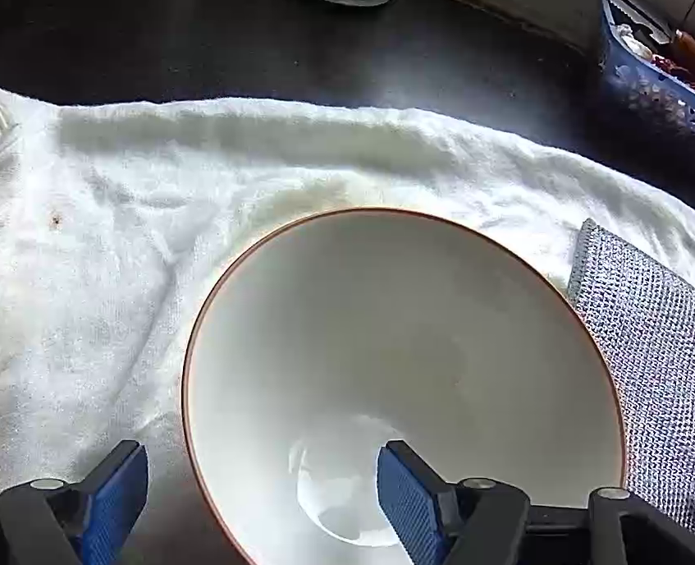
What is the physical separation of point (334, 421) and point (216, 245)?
3.20 inches

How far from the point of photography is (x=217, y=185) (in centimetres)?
23.6

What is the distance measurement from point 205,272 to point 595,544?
0.537 ft

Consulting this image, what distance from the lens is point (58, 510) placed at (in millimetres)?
88

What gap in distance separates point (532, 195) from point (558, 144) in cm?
6.1

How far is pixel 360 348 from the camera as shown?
0.17 meters

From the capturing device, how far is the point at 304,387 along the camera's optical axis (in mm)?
168

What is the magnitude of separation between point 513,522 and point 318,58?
276 mm

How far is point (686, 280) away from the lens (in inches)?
11.28

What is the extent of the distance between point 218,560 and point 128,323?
8.2cm

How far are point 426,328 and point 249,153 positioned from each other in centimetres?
11.7

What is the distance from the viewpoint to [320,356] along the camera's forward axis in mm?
170

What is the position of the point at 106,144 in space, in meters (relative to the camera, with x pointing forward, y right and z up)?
(0.231, -0.096, 0.057)

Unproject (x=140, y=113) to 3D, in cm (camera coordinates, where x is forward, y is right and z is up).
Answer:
(23.5, -8.3, 7.0)

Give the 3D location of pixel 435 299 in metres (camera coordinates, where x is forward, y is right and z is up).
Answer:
(0.174, 0.025, -0.005)

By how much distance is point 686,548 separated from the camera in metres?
0.07

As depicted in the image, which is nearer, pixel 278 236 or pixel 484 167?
pixel 278 236

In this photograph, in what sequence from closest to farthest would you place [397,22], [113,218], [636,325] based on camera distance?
[113,218], [636,325], [397,22]

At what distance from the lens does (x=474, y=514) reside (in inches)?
3.54

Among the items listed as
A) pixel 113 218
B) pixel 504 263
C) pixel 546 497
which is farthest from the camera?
pixel 113 218

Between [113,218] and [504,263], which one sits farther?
[113,218]

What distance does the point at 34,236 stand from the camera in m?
0.20

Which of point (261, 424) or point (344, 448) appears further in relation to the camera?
point (344, 448)
